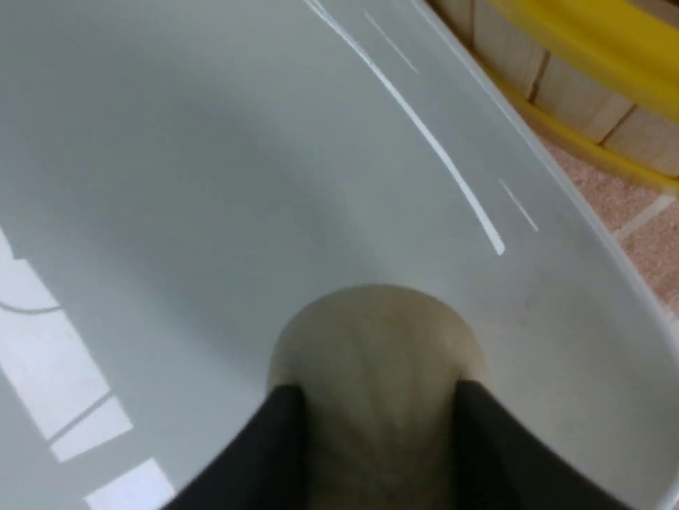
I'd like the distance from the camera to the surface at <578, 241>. 0.143m
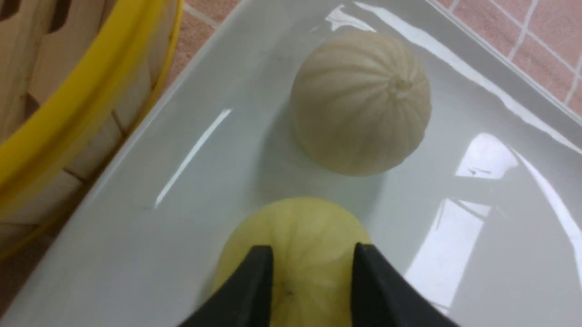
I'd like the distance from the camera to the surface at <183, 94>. 0.134m
